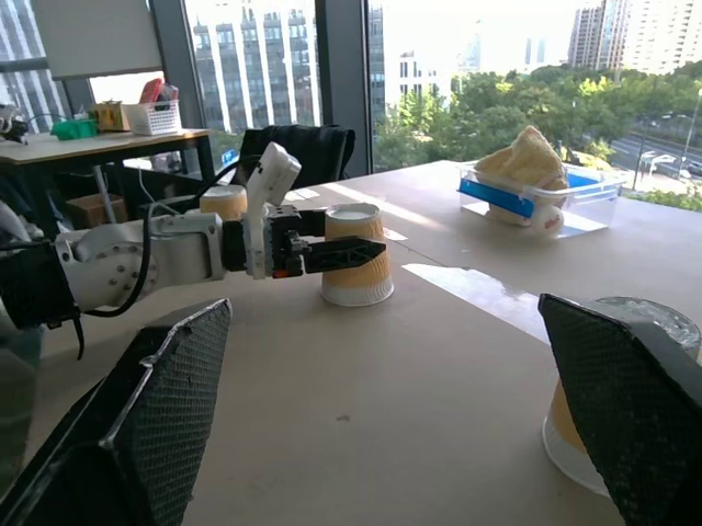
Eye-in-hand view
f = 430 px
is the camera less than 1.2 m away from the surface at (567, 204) Yes
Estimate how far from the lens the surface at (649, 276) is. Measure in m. 0.420 m
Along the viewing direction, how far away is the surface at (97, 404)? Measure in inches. 2.4 in
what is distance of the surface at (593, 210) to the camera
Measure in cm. 52.5 cm
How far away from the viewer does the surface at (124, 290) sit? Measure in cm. 34.1 cm
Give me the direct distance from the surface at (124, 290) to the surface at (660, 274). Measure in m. 0.488 m
